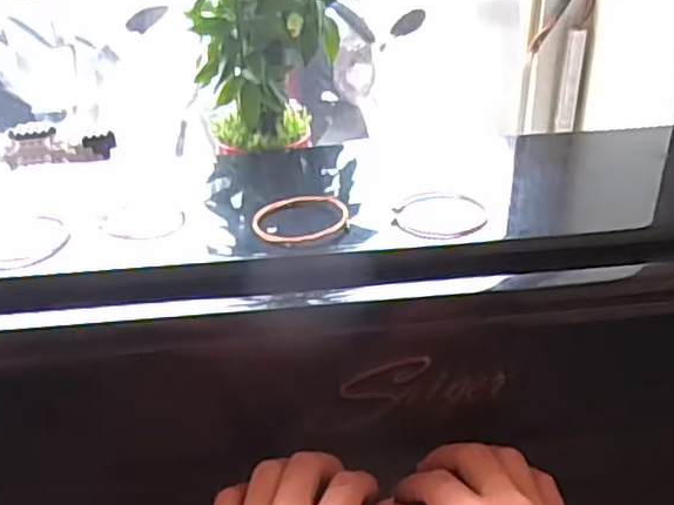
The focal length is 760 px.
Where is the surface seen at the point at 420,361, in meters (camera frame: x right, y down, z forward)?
(0.049, 0.063, 0.442)

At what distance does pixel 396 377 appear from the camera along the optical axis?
0.448 metres

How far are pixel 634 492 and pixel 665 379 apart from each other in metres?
0.197

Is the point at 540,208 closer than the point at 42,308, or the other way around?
the point at 42,308

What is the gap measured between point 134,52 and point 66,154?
1.228m

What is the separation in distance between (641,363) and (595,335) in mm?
83

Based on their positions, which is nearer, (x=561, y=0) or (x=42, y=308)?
(x=42, y=308)

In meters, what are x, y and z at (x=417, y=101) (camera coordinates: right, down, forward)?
(0.176, -0.330, 1.668)

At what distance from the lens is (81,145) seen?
68.7 centimetres

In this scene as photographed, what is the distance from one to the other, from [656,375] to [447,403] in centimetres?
88.3

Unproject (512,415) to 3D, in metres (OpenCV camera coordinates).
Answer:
(0.307, 0.285, 1.323)

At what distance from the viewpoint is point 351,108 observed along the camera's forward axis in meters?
1.456

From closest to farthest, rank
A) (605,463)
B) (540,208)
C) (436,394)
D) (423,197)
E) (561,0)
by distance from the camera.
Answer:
(436,394) → (423,197) → (561,0) → (540,208) → (605,463)

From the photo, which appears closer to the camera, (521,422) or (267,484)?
(267,484)

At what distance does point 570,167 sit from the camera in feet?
2.848

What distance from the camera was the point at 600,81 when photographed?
2.610 feet

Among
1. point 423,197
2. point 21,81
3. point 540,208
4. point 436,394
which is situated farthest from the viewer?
point 21,81

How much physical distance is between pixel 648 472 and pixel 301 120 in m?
0.885

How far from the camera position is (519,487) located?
15.89 inches

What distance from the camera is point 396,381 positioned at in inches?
17.64

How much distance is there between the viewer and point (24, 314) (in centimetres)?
50.5

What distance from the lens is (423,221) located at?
483 mm

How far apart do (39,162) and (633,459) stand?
1034mm
